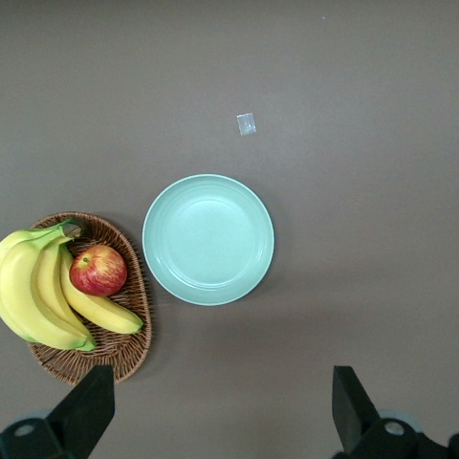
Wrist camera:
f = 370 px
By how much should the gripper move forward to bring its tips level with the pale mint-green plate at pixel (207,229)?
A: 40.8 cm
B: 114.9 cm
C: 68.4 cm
A

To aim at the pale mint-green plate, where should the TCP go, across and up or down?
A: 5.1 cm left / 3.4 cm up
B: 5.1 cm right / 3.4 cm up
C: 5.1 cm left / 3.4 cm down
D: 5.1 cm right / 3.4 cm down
A

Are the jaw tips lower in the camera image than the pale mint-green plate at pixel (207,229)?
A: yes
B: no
A

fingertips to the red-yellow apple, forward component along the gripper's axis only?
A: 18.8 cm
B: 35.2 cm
B

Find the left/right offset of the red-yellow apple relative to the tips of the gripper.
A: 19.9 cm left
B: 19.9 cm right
A

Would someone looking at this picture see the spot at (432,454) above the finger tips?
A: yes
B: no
B

